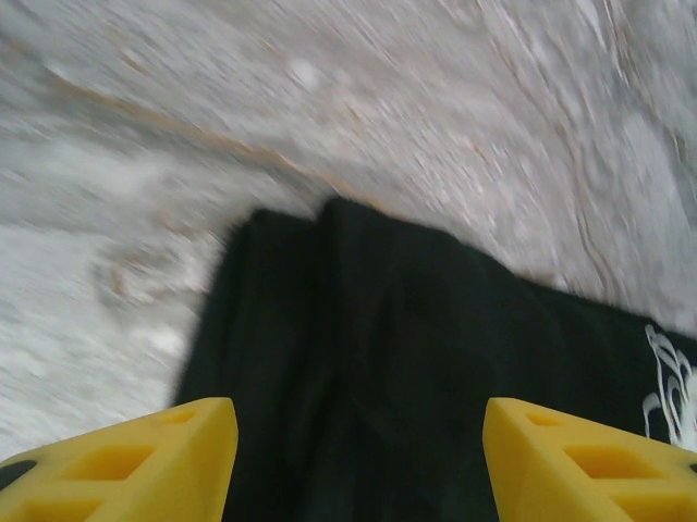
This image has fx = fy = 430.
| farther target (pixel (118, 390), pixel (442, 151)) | Pixel (442, 151) |
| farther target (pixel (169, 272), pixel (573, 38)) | Pixel (573, 38) |
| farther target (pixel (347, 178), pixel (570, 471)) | Pixel (347, 178) |
